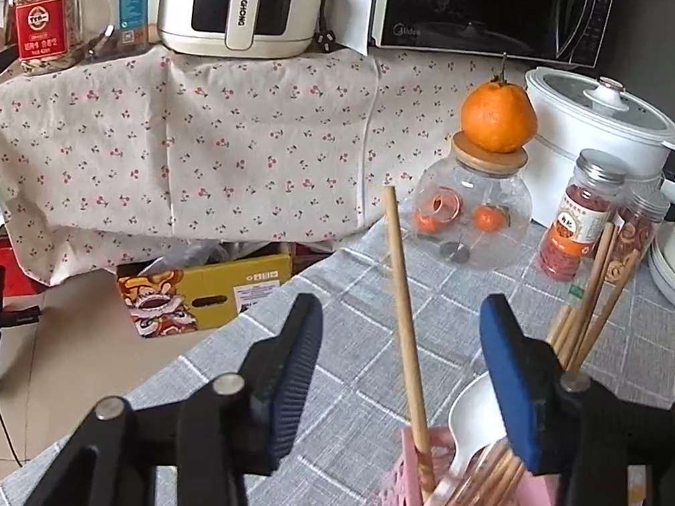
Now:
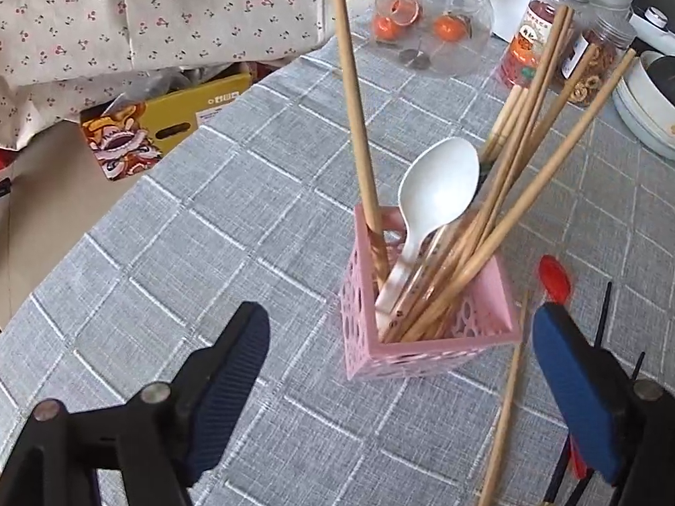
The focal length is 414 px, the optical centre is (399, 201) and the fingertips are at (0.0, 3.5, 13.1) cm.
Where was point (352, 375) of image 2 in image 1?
out of view
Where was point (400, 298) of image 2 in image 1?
out of view
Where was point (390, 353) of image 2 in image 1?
out of view
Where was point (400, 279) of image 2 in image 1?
[446, 492]
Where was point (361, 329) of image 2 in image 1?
out of view
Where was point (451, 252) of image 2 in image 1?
[498, 466]
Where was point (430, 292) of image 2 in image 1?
[475, 501]
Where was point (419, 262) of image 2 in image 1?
[466, 477]
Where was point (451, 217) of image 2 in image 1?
[499, 436]
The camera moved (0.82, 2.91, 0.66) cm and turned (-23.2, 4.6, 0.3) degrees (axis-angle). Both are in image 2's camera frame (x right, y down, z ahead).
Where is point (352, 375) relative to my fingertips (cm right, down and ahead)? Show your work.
Match in image 1: out of view, so can't triangulate
Estimated depth ≈ 23.4 cm
Right of the camera ≈ -2.8 cm
Down from the camera ≈ 10.6 cm
From the fingertips = (right, down, depth) − fingertips = (-2.8, 10.6, 23.4) − (0.0, 3.5, 13.1) = (-2.8, 7.1, 10.3) cm
Would the fingertips close on that exact spot? no
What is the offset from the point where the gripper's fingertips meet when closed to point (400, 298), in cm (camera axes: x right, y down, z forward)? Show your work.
Match in image 1: out of view, so can't triangulate
Estimated depth ≈ 22.4 cm
Right of the camera ≈ 0.0 cm
Down from the camera ≈ 5.4 cm
From the fingertips = (right, down, depth) − fingertips = (0.0, 5.4, 22.4) − (0.0, 3.5, 13.1) = (0.0, 1.9, 9.3) cm
Would the fingertips close on that exact spot? no
